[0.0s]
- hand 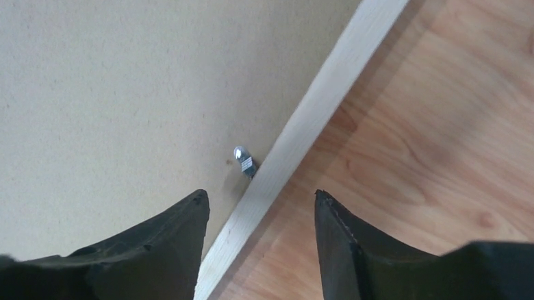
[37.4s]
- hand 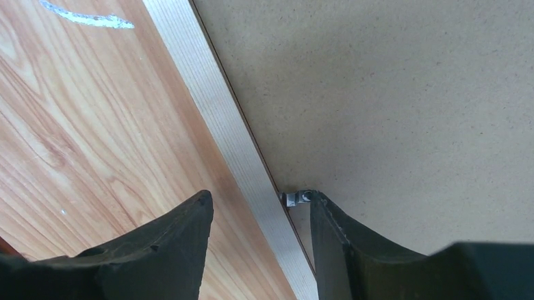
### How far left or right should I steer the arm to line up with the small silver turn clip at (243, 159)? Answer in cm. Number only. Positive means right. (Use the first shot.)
-0.8

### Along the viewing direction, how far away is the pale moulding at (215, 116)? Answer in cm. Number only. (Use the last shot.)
13.0

